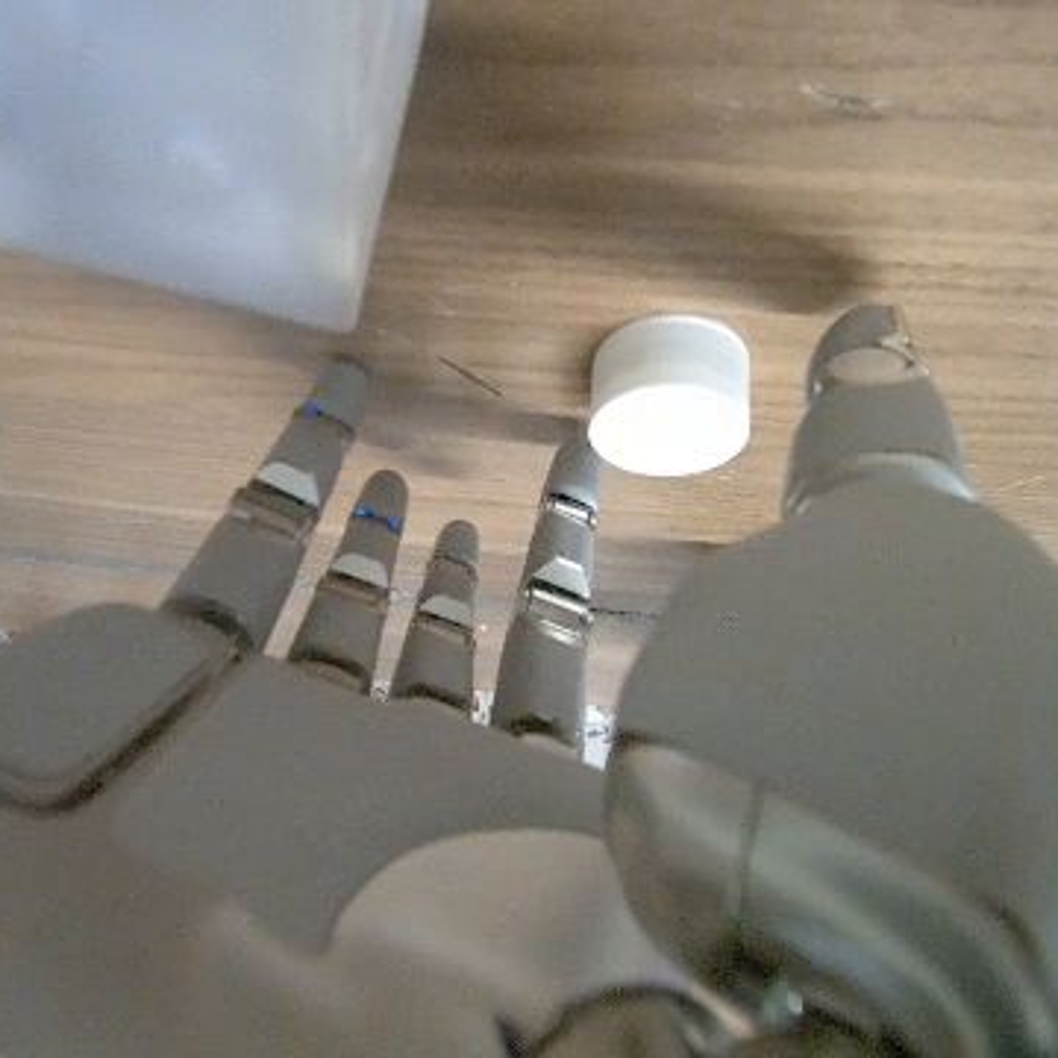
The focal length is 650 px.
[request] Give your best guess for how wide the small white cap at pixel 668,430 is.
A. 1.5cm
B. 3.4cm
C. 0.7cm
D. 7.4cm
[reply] B
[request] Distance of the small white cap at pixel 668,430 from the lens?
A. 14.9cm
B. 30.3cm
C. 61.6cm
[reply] A
